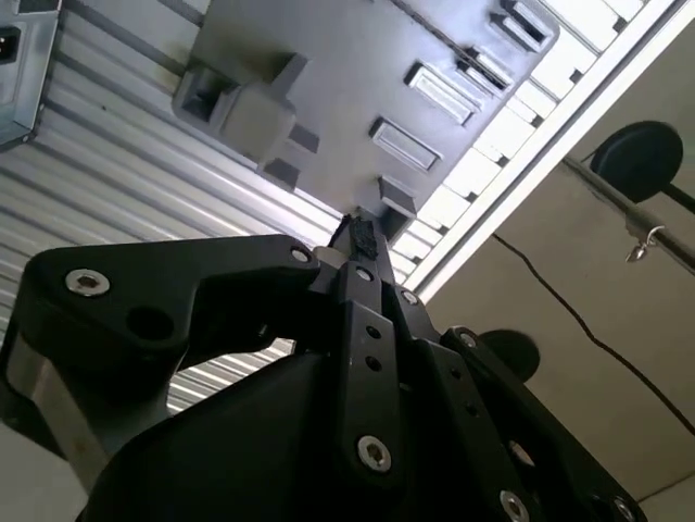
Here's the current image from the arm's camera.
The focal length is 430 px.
The estimated depth of the grey plastic tray at (348,65) from the camera is 0.312 m.
Pixel (397,101) sits 0.325 m from the camera.
Relative to the camera, pixel (205,168) sits at a depth of 0.364 m.
